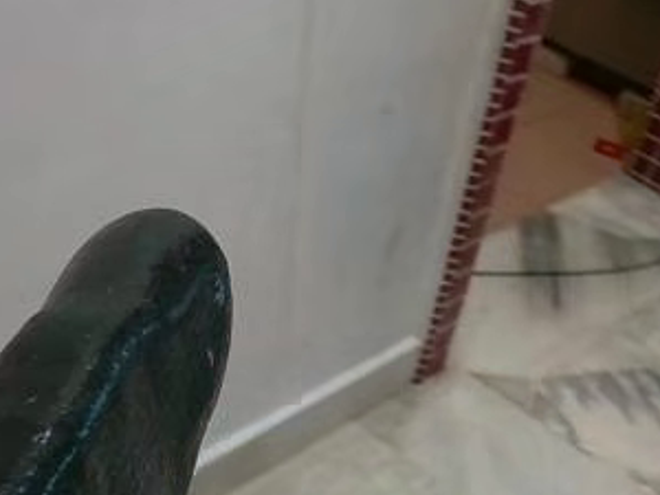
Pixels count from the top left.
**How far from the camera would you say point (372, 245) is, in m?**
The depth is 1.069 m.

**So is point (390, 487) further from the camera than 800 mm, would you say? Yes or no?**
Yes.

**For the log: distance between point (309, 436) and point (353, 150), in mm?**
Estimated: 415 mm.

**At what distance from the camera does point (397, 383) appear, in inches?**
Around 49.9 in.

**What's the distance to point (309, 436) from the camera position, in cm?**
I'd estimate 117.2 cm.

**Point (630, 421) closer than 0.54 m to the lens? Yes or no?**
No.

